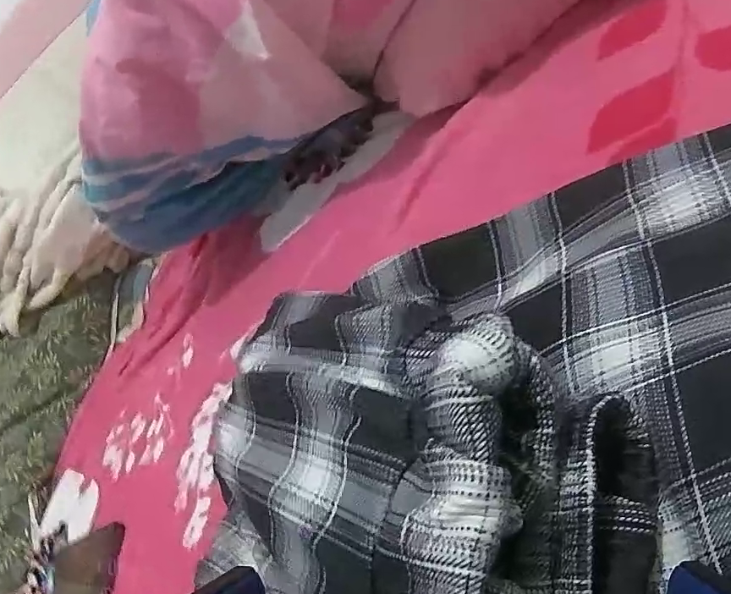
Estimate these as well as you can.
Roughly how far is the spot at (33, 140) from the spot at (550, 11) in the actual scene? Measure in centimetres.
98.3 centimeters.
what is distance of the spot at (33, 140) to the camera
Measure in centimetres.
102.6 centimeters.
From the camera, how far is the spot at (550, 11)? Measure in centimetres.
36.4 centimeters.
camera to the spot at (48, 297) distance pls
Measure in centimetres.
80.4 centimeters.
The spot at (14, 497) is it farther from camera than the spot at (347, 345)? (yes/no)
Yes.
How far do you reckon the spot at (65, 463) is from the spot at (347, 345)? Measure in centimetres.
62.4 centimeters.
